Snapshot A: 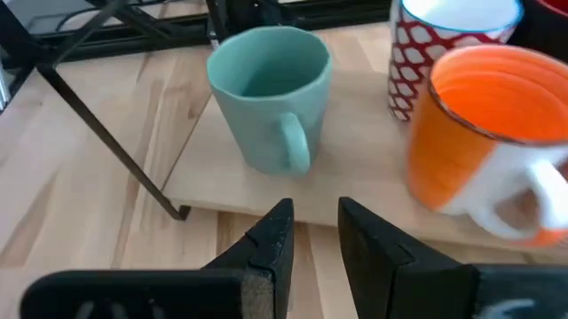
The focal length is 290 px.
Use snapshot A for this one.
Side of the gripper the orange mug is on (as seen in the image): right
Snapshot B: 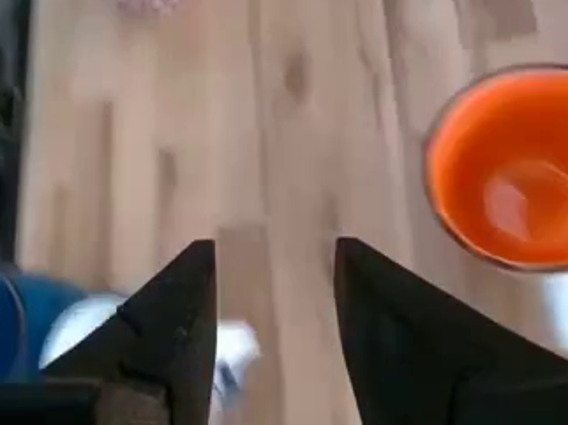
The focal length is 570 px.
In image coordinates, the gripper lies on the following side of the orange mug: left.
